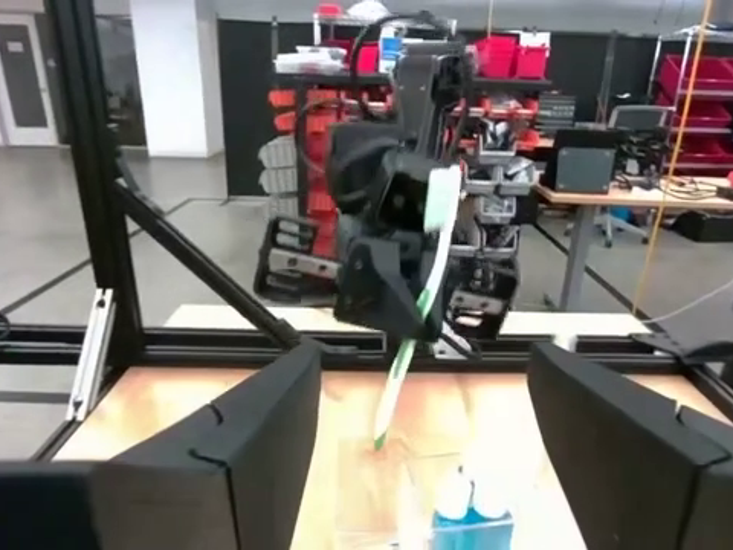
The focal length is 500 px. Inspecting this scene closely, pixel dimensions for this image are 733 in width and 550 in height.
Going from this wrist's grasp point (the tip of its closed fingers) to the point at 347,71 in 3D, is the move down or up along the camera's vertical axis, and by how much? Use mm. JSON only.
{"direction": "up", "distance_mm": 958}

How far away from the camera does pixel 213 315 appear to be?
0.745 m

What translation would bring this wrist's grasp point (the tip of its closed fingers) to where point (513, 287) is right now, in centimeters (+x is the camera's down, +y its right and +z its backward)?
(-1.0, 9.3, -24.7)

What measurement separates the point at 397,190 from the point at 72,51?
1.284 feet

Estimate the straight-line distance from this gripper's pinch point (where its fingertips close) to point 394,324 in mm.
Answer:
168

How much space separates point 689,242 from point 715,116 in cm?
112.5

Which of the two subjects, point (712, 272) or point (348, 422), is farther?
point (712, 272)

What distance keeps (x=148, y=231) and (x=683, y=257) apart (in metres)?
4.024

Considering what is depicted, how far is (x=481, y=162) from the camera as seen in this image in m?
2.049

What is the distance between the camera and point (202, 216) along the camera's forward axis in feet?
13.658

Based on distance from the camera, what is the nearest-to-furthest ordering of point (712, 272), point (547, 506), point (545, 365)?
point (545, 365) → point (547, 506) → point (712, 272)

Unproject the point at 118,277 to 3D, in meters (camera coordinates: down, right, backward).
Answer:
(0.003, -0.290, -0.583)

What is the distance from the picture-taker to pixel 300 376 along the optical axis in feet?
0.285

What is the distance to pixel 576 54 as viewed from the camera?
446.9cm

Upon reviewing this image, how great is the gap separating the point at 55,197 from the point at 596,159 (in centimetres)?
449.4

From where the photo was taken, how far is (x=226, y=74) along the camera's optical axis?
4065mm

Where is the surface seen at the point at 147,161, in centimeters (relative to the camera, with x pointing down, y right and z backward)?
(-128.1, -247.1, -562.6)

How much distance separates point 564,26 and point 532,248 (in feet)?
7.722

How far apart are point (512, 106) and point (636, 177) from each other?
2.560ft

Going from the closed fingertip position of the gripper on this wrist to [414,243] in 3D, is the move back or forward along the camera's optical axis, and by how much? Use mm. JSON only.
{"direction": "forward", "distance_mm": 224}

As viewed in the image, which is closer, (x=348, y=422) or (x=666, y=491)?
(x=666, y=491)

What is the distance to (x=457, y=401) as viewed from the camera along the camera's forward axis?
575 millimetres

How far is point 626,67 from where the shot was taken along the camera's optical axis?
4458mm

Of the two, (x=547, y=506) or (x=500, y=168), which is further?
(x=500, y=168)

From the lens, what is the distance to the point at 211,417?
0.070m

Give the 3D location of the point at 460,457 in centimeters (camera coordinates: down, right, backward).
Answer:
(18.1, 9.3, -48.8)

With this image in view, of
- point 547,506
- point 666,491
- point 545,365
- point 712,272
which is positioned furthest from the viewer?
point 712,272
